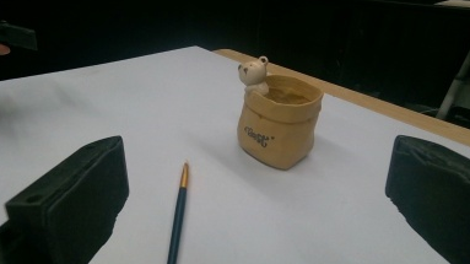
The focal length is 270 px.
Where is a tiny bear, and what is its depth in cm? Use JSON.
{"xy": [252, 69], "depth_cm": 25.7}
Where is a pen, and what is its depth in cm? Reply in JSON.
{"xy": [182, 194], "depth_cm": 23.8}
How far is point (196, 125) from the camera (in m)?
0.35
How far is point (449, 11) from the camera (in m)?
0.86
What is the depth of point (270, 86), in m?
0.30
